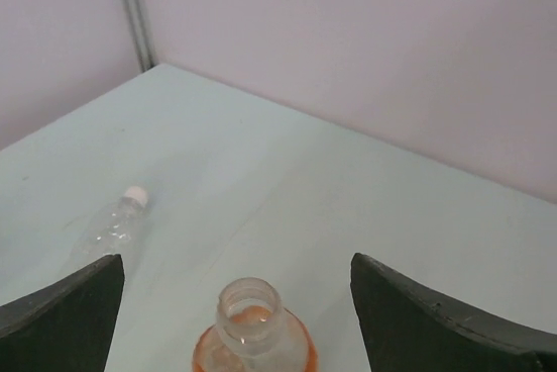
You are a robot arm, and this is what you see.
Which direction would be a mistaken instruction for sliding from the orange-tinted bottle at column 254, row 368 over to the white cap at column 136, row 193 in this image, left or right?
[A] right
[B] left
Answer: A
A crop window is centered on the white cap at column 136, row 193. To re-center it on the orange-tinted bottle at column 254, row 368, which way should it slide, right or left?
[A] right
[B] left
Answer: A
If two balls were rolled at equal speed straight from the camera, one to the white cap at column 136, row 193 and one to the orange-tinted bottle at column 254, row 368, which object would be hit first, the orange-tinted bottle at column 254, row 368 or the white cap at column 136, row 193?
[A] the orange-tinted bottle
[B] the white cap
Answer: A
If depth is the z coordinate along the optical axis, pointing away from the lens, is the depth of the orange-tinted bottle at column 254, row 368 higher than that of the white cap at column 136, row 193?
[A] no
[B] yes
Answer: A
